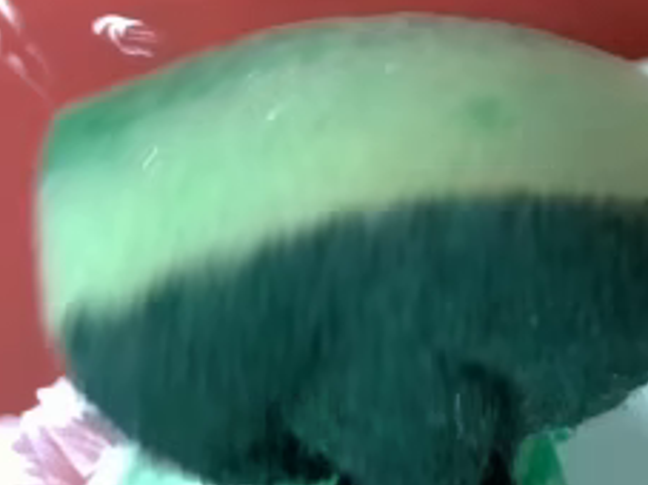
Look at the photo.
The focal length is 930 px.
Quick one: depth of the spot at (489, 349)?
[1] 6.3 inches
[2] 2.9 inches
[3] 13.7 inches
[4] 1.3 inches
2

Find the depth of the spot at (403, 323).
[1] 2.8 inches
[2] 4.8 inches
1

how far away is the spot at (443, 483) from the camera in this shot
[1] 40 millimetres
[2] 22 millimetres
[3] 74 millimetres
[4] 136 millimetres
3

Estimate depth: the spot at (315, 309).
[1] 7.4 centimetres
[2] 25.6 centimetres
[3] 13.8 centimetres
1

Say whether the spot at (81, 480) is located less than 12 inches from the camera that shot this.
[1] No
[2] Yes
2

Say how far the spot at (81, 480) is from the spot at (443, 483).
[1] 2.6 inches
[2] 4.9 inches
1

